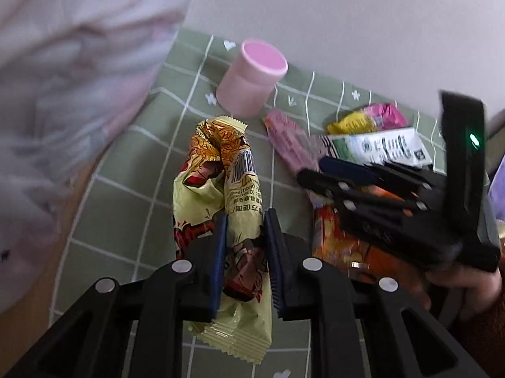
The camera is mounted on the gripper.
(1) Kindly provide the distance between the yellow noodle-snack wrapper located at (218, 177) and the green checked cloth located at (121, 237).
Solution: ~7.9 cm
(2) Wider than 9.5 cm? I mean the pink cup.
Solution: nope
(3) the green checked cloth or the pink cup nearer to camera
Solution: the green checked cloth
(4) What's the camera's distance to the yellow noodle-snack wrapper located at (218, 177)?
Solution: ~13.8 cm
